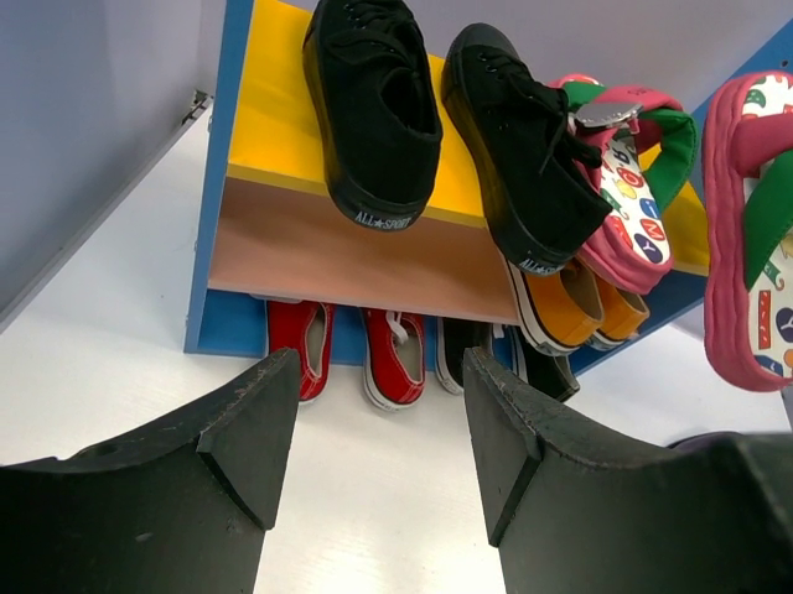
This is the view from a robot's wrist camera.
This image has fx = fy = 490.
If you're looking at the flip-flop at pixel <747, 151> in the image and want to look at the black sneaker at pixel <543, 209> next, which way do you shift your gaze, left or right?
Answer:
left
If the arm must stay on the far side of the black sneaker at pixel <543, 209> from the flip-flop at pixel <747, 151>, which side of the black sneaker at pixel <543, 209> should it be on, left or right?
Answer:
left
